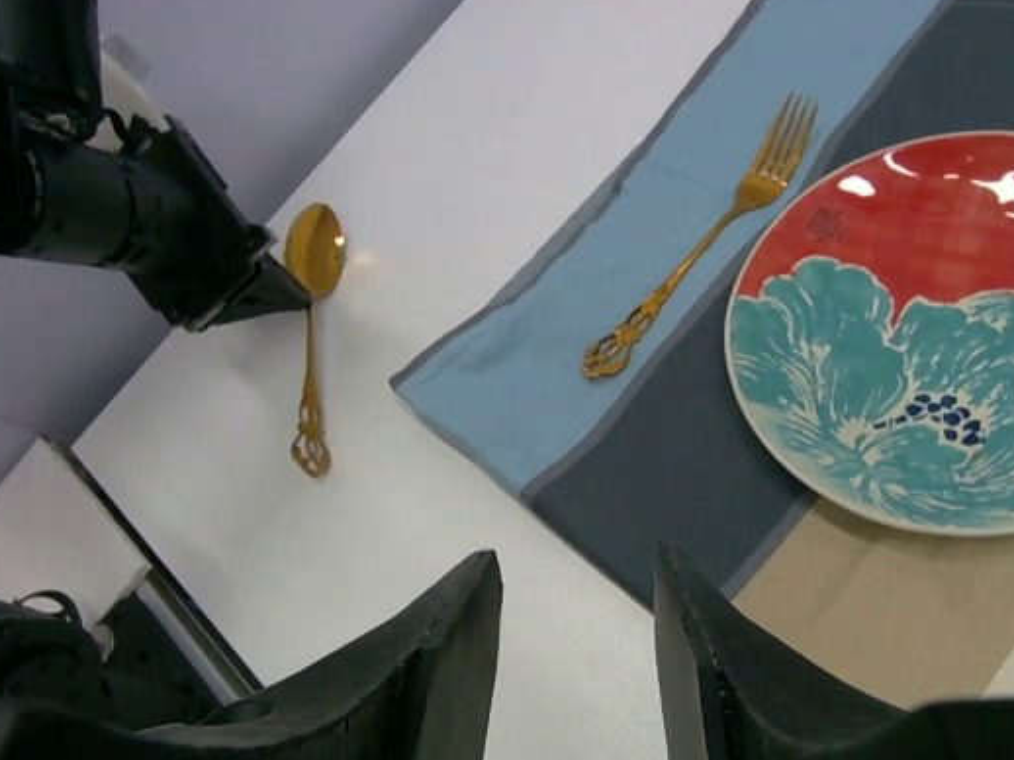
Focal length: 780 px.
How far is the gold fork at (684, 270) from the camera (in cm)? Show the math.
True span ≈ 20.4 cm
Opposite edges: (601, 376), (815, 106)
Span in pixels = √((815 - 601)² + (376 - 106)²) = 345 px
Depth = focal length · true span / span in pixels = 780 · 20.4 / 345 = 46.1 cm
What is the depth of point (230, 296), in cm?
43.4
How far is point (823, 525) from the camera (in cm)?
35.5
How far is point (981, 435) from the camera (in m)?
0.34
